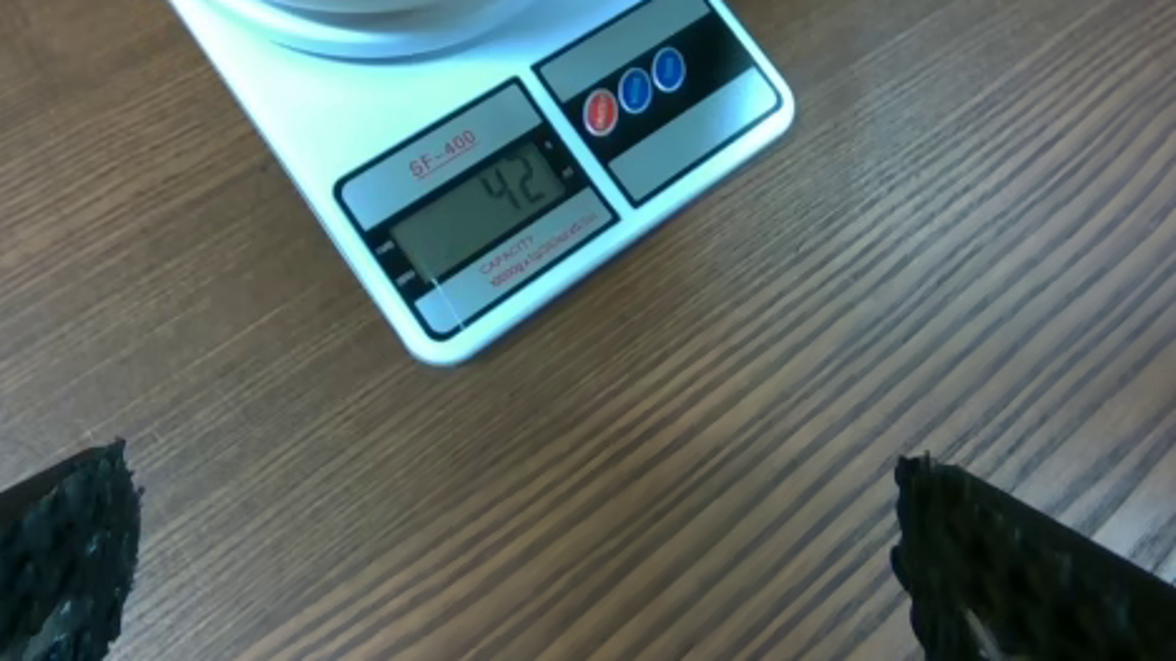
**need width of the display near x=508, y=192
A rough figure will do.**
Looks like 2 cm.

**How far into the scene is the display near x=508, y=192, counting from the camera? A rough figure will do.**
Close to 24 cm.

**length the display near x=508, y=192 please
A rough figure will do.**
5 cm, roughly.

